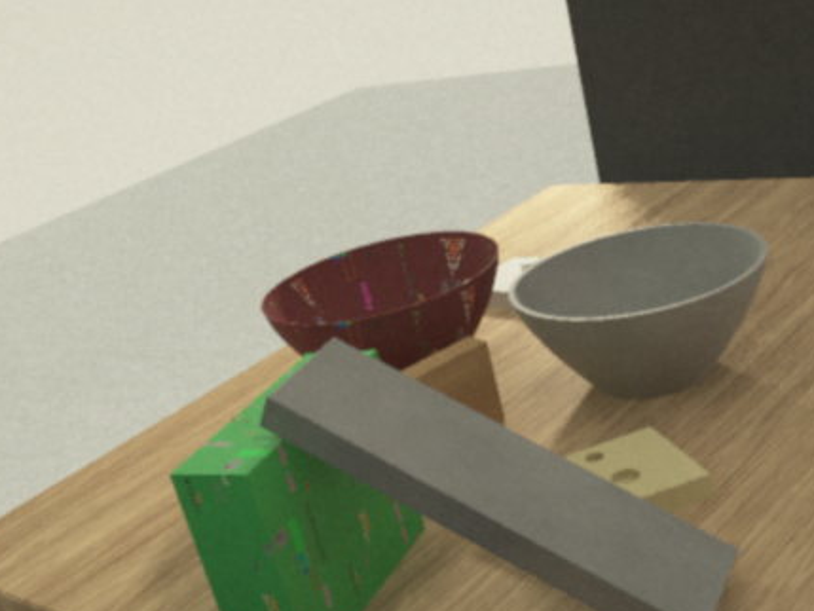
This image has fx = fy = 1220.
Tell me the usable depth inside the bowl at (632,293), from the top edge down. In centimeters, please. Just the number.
6.8
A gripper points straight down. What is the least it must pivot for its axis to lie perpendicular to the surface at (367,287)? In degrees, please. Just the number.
61
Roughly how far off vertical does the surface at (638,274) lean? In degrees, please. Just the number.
29
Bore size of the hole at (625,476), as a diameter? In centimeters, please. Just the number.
1.5
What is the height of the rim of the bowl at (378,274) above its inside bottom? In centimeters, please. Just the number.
7.7
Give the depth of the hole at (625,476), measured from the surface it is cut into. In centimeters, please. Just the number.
0.5
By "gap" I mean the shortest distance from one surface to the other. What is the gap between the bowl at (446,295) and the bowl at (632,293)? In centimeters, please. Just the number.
1.7
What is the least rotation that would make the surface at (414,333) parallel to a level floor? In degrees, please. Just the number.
64
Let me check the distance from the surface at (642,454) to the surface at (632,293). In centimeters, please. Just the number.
18.5
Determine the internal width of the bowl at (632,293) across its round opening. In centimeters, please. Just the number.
14.5
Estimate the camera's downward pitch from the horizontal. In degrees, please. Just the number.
18
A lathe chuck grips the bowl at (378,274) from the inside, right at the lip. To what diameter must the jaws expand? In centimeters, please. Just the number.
15.9
